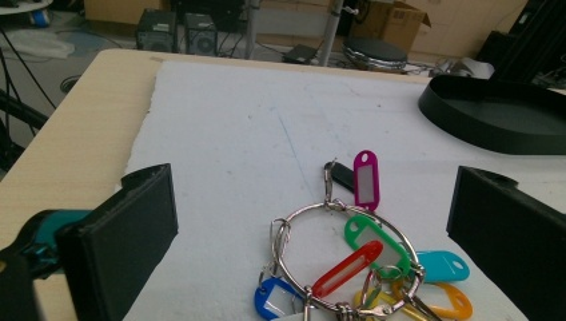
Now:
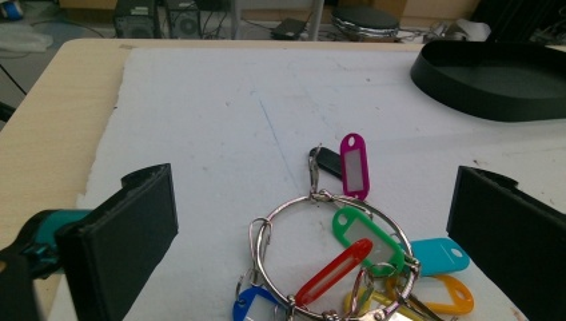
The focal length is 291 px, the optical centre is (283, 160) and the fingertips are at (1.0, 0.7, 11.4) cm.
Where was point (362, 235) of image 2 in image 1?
[373, 238]
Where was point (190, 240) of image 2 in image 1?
[215, 233]
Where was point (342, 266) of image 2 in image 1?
[354, 265]
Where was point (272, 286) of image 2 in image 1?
[291, 278]
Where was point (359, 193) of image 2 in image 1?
[370, 204]
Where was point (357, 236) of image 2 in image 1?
[367, 240]
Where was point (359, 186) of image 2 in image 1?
[370, 198]
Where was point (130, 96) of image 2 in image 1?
[161, 103]
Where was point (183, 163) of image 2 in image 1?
[209, 166]
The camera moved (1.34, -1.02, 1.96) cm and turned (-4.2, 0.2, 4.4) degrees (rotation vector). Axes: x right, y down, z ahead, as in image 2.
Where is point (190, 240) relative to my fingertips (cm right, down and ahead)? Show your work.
In image 1: (215, 233)
Lens distortion: small
Corrected for the turn = (215, 233) rotated by (4.2, -0.2, -4.4) degrees = (220, 216)
Shift in x = 220 - 190 = 30 px
Pixels from centre = 220 - 283 = -63 px
Depth = (focal length * move right - pixels from centre * move ahead) / shift = (291 * 1.34 - (-63) * 1.96) / 30 = (389.94 - (-123.48)) / 30 = 513.42 / 30 = 17.1 cm
Right of the camera = (x - centre x) * depth / focal length = (190 - 283) * 17.1 / 291 = -5.5 cm
Down from the camera = (y - centre y) * depth / focal length = (240 - 160) * 17.1 / 291 = 4.7 cm
From the fingertips = (right, down, depth) - fingertips = (-5.5, 4.7, 17.1) - (1.0, 0.7, 11.4) = (-6.5, 4.0, 5.7) cm
Is that point where the fingertips would close? no
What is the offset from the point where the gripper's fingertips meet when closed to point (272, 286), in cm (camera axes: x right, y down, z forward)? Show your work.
In image 1: (291, 278)
Lens distortion: small
Corrected for the turn = (291, 278) rotated by (4.2, -0.2, -4.4) degrees = (298, 253)
Shift in y = 253 - 286 = -33 px
Pixels from centre = 253 - 160 = 93 px
Depth = (focal length * move down - pixels from centre * move ahead) / shift = (291 * (-1.02) - 93 * 1.96) / (-33) = (-296.82 - 182.28) / (-33) = -479.1 / (-33) = 14.5 cm
Right of the camera = (x - centre x) * depth / focal length = (272 - 283) * 14.5 / 291 = -0.5 cm
Down from the camera = (y - centre y) * depth / focal length = (286 - 160) * 14.5 / 291 = 6.3 cm
From the fingertips = (right, down, depth) - fingertips = (-0.5, 6.3, 14.5) - (1.0, 0.7, 11.4) = (-1.5, 5.6, 3.1) cm
Is that point where the fingertips would close? no
